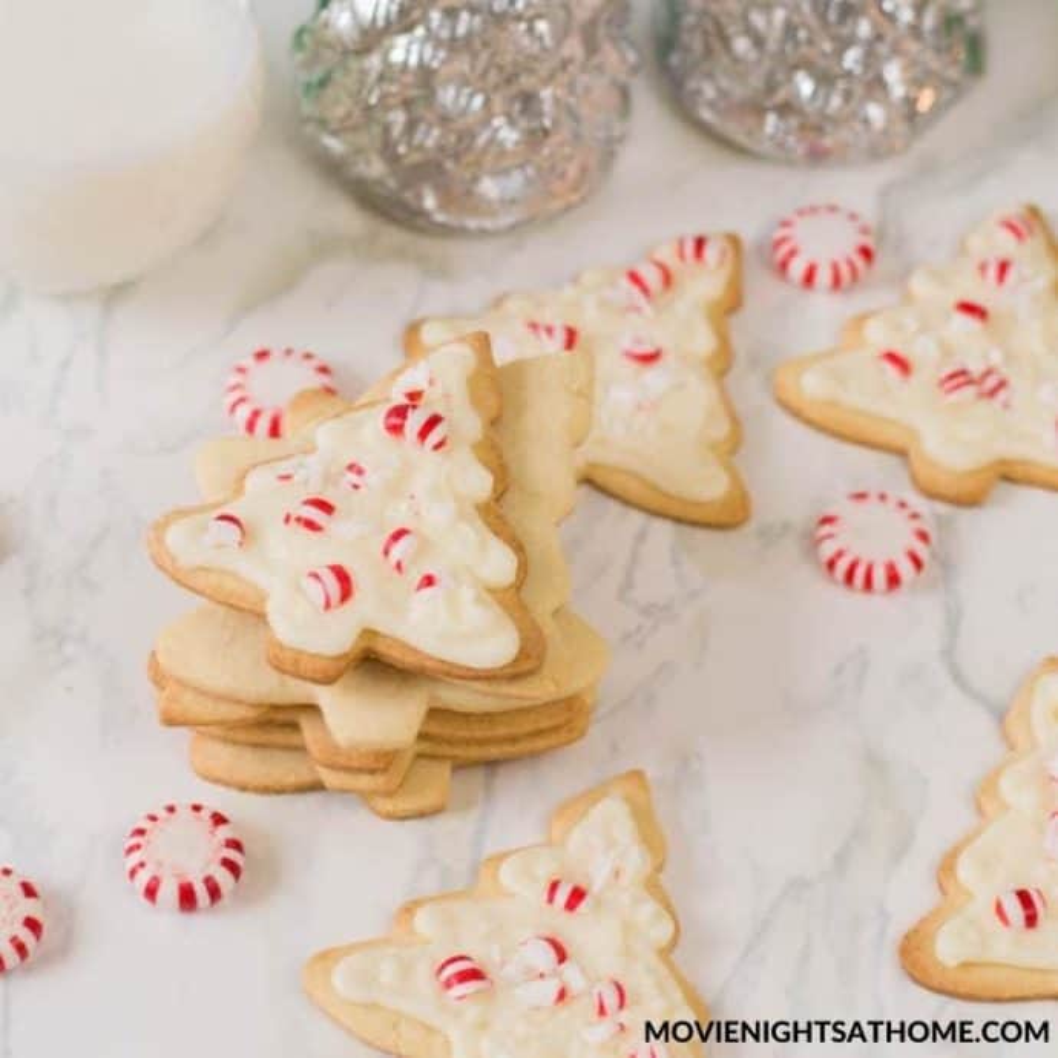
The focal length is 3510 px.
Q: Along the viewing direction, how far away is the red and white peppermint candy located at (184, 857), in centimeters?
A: The camera is 68.1 cm from the red and white peppermint candy located at (184, 857).
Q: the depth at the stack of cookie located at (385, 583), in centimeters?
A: 68.7 cm, roughly.
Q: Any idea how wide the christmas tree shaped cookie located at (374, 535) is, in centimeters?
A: Roughly 6.3 cm.
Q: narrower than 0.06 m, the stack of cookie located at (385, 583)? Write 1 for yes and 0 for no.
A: 0
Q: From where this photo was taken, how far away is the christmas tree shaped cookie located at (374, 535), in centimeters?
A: The christmas tree shaped cookie located at (374, 535) sits about 69.4 cm away.
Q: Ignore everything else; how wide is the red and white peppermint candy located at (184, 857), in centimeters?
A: Probably around 2.3 cm.
